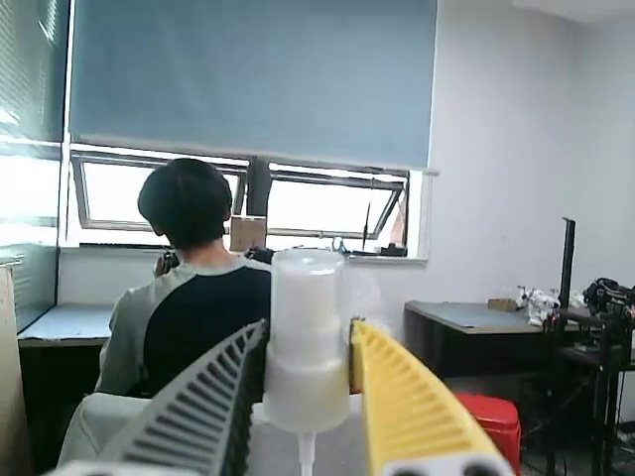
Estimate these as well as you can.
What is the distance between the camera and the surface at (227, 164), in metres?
~2.16 meters
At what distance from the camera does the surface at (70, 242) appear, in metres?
~2.03 meters
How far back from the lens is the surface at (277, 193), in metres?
~2.32 meters
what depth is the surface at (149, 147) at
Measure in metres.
~2.04 meters
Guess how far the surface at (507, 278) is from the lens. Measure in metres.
~2.70 meters
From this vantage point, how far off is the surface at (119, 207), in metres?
~2.08 meters
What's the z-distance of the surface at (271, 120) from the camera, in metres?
~2.19 meters
